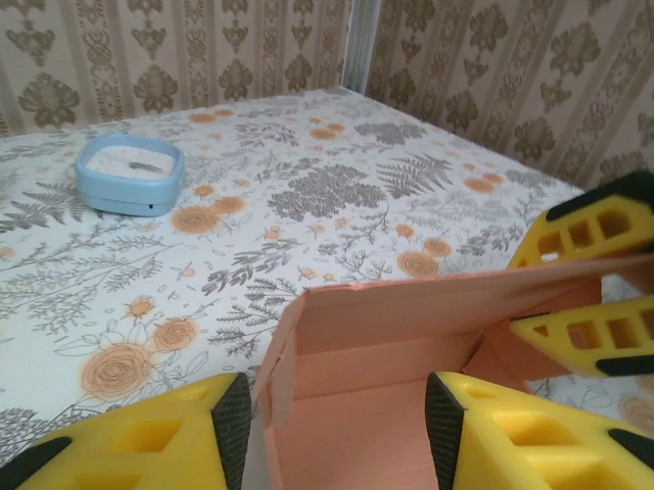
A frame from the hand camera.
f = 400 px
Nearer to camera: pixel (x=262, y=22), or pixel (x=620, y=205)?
Pixel (x=620, y=205).
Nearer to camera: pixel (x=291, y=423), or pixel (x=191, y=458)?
Pixel (x=191, y=458).
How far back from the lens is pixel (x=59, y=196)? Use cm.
39.1 cm.
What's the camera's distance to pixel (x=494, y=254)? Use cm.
41.0 cm.
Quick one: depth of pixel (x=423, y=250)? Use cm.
39.8 cm.
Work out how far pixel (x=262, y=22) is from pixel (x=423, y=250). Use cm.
50.9 cm.
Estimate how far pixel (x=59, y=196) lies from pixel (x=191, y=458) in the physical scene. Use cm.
42.1 cm.
